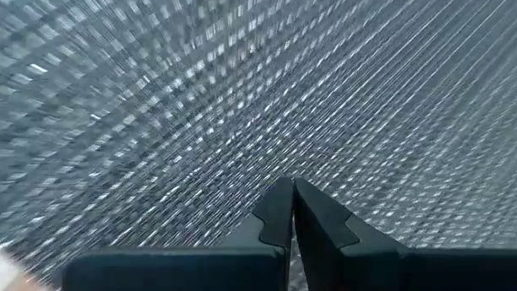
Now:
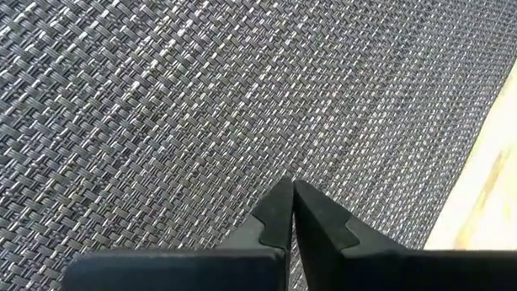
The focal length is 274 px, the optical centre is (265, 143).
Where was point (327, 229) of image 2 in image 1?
on the gripper
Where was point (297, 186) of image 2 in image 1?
on the gripper
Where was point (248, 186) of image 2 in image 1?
hidden
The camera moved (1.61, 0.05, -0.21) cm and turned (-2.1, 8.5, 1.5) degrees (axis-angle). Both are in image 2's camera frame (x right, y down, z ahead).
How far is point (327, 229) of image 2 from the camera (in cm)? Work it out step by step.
Match in image 1: it moves with the camera, so can't triangulate
Depth ≈ 6.5 cm
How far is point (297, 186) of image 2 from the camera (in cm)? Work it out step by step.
Match in image 1: it moves with the camera, so can't triangulate
Depth ≈ 9.5 cm
